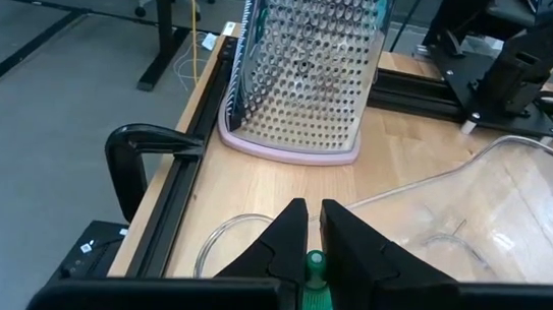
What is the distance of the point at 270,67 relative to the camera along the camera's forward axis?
280 mm

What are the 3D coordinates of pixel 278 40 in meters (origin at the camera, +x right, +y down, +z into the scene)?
(0.002, -0.093, 0.265)

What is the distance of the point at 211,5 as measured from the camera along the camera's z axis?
8.675 feet

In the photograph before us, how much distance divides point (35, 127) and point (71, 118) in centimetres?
14.6

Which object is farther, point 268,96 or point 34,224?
point 34,224

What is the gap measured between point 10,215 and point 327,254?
56.06 inches

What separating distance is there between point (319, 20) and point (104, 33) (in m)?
2.293

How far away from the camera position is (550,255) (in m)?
0.294

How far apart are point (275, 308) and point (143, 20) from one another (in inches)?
101.43

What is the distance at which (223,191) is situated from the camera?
0.287 meters

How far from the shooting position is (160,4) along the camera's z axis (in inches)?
70.68

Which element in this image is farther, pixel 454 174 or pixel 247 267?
pixel 454 174

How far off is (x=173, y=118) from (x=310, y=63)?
1461 millimetres

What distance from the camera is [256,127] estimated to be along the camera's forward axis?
31.6 centimetres

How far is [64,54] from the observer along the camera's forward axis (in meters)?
1.884

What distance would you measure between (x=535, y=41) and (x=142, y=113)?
1.578m

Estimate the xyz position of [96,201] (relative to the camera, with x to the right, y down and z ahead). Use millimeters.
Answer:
(-675, 176, 1235)

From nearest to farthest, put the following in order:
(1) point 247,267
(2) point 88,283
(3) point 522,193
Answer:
1. (2) point 88,283
2. (1) point 247,267
3. (3) point 522,193

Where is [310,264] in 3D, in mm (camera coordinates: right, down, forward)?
(9, 30, 91)

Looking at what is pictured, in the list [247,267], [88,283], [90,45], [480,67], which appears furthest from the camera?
[90,45]

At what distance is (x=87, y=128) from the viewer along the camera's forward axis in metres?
1.497

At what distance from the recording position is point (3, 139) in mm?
1375
